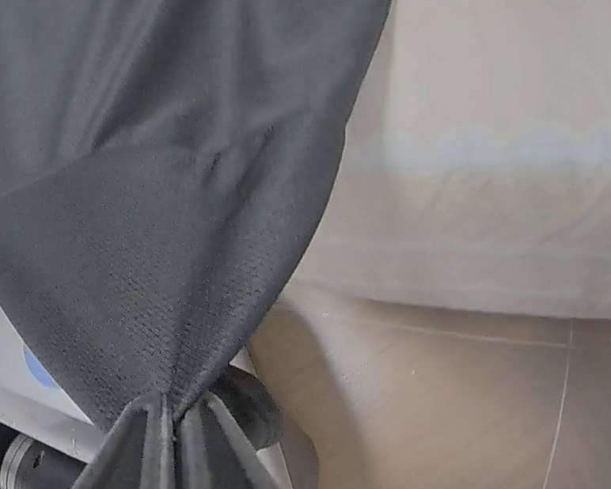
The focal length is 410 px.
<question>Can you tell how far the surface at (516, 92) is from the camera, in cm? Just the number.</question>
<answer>14.5</answer>
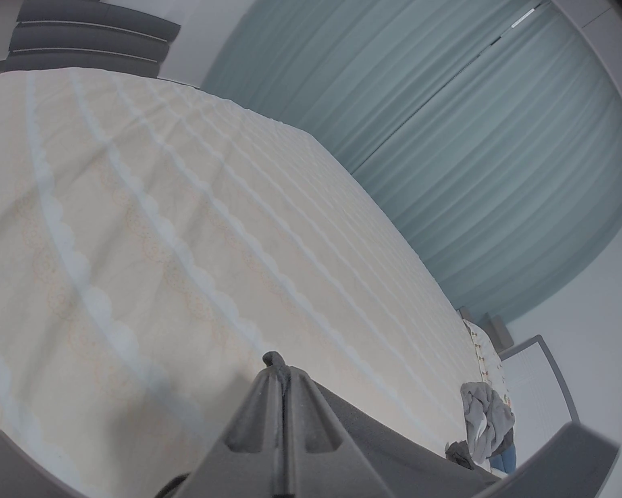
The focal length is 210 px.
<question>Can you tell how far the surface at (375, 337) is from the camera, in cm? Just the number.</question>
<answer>28.6</answer>
